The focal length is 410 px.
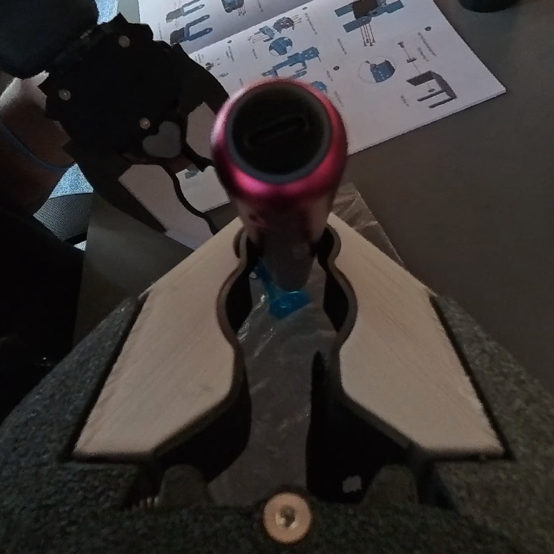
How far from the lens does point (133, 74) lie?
223mm

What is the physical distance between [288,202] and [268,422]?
216mm

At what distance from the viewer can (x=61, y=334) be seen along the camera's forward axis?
1.087ft

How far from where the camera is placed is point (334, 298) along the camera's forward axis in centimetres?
10.4

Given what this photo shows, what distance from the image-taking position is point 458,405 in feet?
0.229

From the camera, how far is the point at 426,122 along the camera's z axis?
0.318 meters

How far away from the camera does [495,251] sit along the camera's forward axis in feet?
0.858

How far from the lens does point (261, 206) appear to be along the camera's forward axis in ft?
0.235

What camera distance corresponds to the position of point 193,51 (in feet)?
1.431

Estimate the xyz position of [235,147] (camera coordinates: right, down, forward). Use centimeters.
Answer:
(-0.7, -2.2, 6.8)

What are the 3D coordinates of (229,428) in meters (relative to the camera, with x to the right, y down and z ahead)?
(-0.008, 0.026, 0.073)

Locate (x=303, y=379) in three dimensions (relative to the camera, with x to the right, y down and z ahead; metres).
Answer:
(0.017, 0.064, 0.264)

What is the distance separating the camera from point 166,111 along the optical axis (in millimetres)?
233
